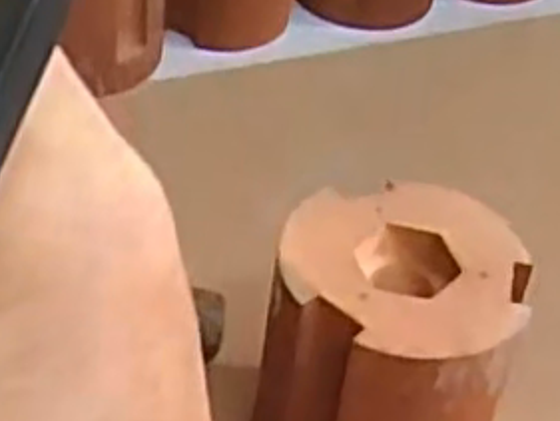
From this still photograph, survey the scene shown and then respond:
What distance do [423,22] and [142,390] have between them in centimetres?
52.9

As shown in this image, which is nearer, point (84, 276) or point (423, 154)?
point (84, 276)

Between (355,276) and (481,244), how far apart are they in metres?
0.044

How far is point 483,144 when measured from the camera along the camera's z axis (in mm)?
597

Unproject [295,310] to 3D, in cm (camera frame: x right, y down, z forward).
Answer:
(0.5, 2.9, 35.5)

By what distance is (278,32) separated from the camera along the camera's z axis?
2.043ft

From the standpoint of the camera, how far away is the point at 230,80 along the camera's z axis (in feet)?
1.991

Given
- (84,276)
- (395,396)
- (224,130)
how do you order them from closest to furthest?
(84,276), (395,396), (224,130)

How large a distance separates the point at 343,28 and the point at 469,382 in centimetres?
31.4

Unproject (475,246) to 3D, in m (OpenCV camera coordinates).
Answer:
(0.060, 0.011, 0.375)

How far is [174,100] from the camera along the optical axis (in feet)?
1.931

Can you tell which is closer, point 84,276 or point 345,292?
point 84,276

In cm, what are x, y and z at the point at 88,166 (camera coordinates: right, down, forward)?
(-2.2, -0.5, 13.7)

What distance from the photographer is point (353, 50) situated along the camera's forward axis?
24.82 inches

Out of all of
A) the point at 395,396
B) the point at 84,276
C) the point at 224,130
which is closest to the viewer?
the point at 84,276

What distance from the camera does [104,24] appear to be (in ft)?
1.796

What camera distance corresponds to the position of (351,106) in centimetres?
60.4

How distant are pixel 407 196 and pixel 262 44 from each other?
246 millimetres

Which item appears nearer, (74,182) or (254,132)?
(74,182)

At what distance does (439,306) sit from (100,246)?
0.229 meters

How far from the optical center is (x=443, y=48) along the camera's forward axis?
63.7cm

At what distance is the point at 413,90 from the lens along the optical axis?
2.020 feet

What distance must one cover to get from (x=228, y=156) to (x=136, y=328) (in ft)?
1.421
